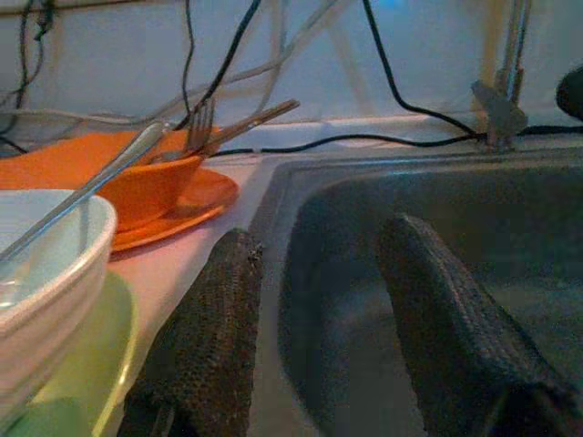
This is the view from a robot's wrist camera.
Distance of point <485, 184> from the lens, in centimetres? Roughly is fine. I'd say 40 centimetres.
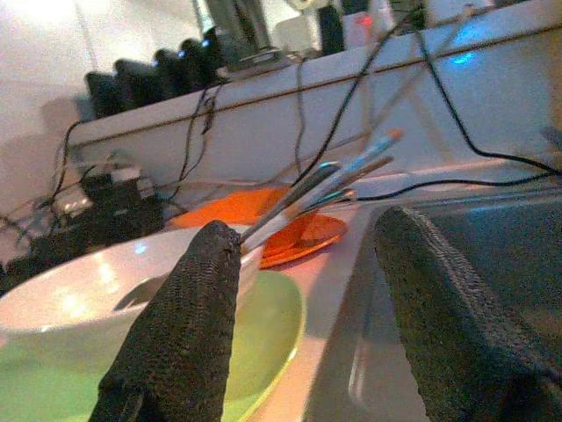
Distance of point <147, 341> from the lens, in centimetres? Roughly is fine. I'd say 6 centimetres.
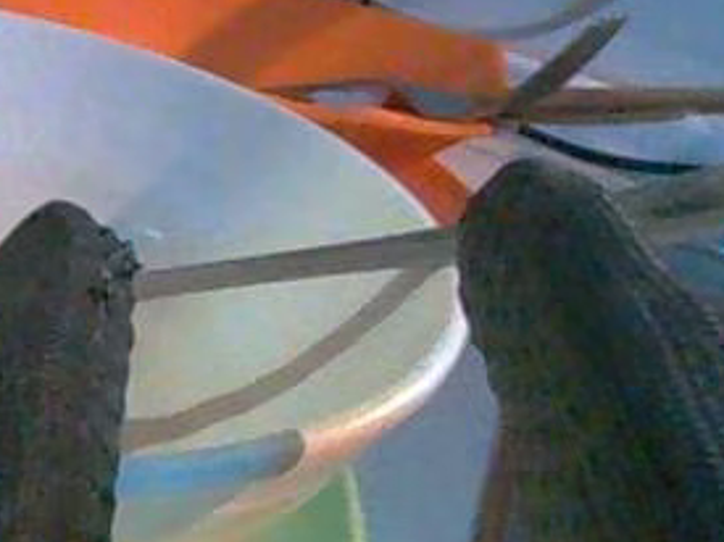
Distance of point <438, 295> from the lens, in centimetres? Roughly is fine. I'd say 17 centimetres.
